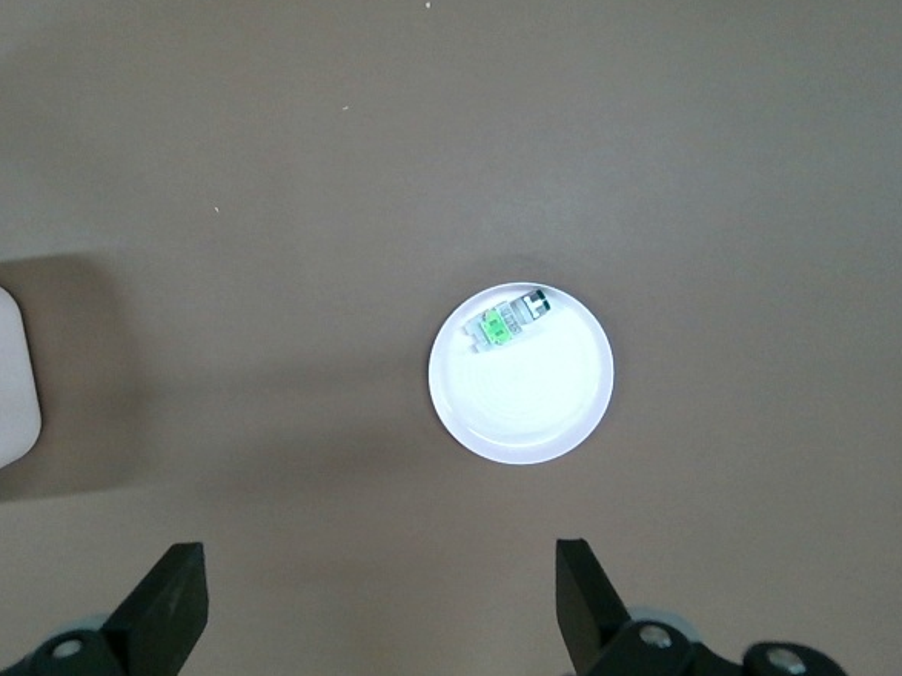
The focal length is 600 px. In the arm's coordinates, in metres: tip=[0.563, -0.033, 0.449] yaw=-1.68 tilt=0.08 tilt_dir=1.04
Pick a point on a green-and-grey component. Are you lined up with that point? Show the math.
Green-and-grey component: pixel (500, 324)
Going straight down, the gripper lands at: (436, 358)
Gap right in the picture ≈ 0.063 m
Gap up in the picture ≈ 0.035 m
Picture right, in the arm's axes = (cos(yaw), sin(yaw)) = (cos(-1.68), sin(-1.68)) = (-0.109, -0.994)
Picture up, in the arm's axes = (-sin(yaw), cos(yaw)) = (0.994, -0.109)
Move = gap right * picture right + gap up * picture up = 0.063 * (-0.109, -0.994) + 0.035 * (0.994, -0.109) = (0.028, -0.066) m
New position = tip + move = (0.563, -0.033) + (0.028, -0.066) = (0.591, -0.099) m
Length of the move = sqrt(0.028^2 + (-0.066)^2) = 0.072 m
Lined up (within 0.02 m)? 0.072 >= 0.02, so no
